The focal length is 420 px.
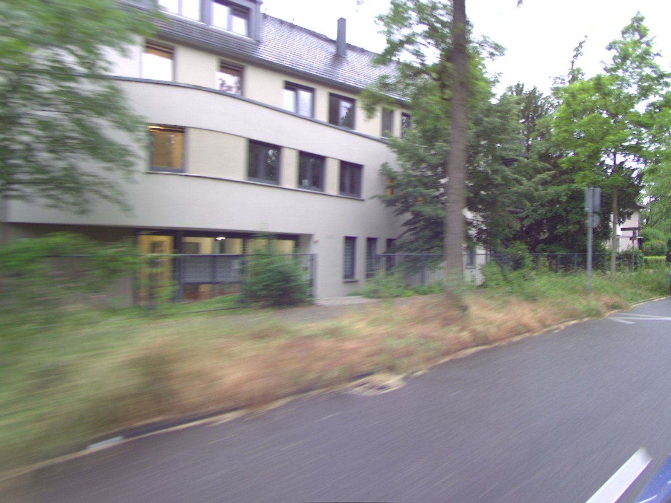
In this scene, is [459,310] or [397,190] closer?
[459,310]

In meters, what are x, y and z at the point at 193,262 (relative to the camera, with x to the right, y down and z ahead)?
(-4.77, 0.35, 14.20)

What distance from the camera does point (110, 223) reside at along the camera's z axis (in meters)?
11.9

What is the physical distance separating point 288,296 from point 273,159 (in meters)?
5.97

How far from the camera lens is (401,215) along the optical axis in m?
18.5

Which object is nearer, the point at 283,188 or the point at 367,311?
the point at 367,311

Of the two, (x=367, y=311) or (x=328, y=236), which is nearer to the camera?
(x=367, y=311)

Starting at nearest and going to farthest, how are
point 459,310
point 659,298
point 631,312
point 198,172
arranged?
point 459,310
point 631,312
point 198,172
point 659,298

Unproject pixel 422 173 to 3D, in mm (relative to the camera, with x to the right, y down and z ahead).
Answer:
(3322, -2879, 15734)

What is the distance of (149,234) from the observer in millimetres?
13450

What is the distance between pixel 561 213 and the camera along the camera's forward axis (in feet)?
76.4

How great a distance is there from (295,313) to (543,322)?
511 cm

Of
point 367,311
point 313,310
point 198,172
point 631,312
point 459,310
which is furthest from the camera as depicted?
point 198,172

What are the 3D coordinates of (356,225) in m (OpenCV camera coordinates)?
(0.86, -1.01, 16.64)

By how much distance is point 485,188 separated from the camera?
14.9 meters

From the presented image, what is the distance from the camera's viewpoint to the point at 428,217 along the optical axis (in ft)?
47.1

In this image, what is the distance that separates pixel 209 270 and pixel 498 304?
31.2 ft

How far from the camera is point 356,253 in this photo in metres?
16.8

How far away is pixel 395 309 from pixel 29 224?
410 inches

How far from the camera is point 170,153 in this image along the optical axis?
1559 centimetres

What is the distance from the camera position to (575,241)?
2208 cm

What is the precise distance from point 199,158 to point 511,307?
9384mm

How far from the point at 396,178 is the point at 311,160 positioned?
12.4ft
